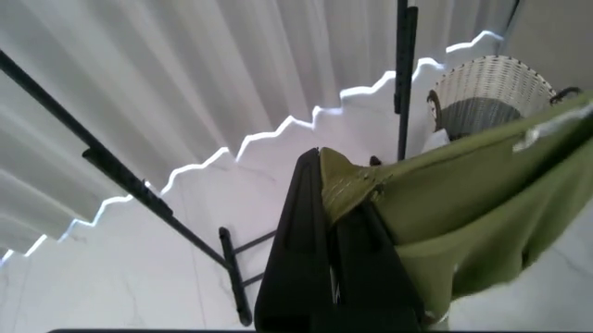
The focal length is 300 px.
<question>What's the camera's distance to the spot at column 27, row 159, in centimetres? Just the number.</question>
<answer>120.4</answer>
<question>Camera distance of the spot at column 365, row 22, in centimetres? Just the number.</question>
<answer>130.9</answer>
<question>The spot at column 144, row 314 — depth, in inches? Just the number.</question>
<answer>44.8</answer>
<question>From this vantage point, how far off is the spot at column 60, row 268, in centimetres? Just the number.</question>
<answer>135.8</answer>
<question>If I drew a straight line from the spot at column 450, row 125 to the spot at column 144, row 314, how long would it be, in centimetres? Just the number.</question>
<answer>135.6</answer>
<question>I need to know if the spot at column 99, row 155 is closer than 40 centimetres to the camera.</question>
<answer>no</answer>
